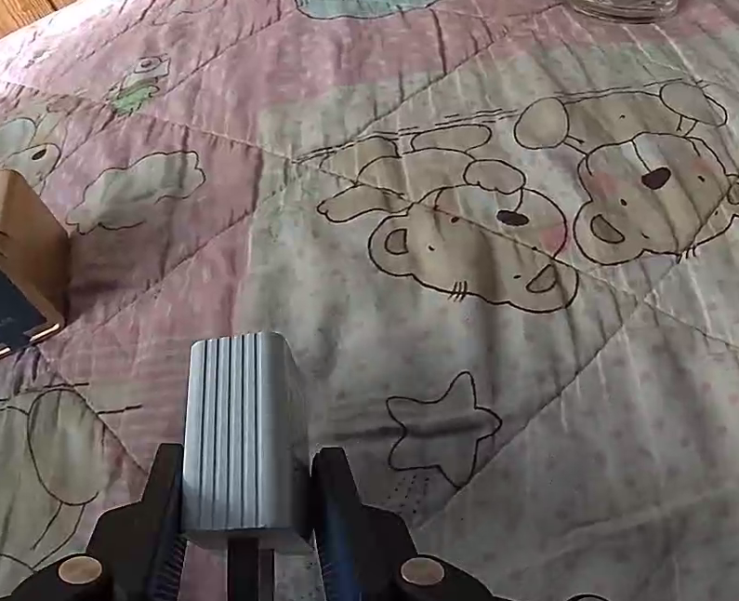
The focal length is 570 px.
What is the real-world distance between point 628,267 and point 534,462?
0.208ft

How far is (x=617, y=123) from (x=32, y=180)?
272 mm

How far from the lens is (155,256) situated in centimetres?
19.6

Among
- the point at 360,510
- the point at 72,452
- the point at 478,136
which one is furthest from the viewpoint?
the point at 478,136

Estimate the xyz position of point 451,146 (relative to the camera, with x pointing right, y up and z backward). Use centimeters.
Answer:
(3.0, 5.3, -19.6)

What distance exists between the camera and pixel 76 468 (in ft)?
0.493

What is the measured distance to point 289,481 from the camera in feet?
0.324

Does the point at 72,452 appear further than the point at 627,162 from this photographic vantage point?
No

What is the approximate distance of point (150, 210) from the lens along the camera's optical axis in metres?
0.212

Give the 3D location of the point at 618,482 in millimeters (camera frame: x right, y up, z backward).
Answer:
(60, -41, -120)

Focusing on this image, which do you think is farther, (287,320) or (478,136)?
(478,136)

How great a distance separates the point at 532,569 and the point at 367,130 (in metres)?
0.160

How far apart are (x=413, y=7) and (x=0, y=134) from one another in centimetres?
26.2

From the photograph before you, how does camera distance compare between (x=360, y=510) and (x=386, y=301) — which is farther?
(x=386, y=301)

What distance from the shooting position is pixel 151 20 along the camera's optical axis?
0.336 m

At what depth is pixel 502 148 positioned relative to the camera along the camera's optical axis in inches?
7.47

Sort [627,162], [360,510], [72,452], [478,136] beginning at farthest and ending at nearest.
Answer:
[478,136] → [627,162] → [72,452] → [360,510]

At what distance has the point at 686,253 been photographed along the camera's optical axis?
15.1cm

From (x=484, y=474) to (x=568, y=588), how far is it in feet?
0.113

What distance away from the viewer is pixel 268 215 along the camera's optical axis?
0.639 feet

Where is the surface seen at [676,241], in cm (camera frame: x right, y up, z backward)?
(9.3, 1.8, -15.4)

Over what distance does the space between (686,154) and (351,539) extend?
0.542ft

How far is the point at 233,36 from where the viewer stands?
28.6cm
